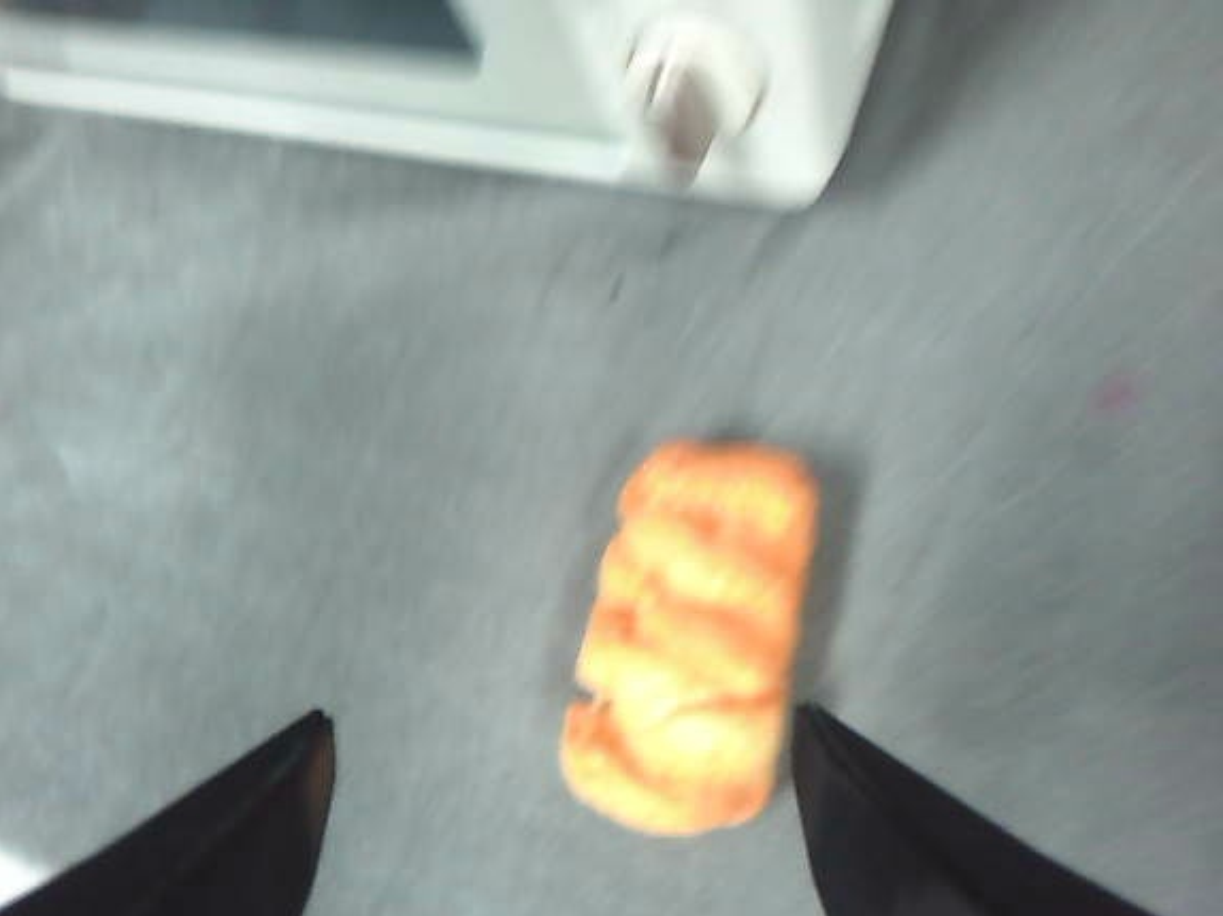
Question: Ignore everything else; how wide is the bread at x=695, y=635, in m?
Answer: 0.056

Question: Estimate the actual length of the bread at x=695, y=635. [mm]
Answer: 108

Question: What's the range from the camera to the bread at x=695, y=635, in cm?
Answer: 24.7

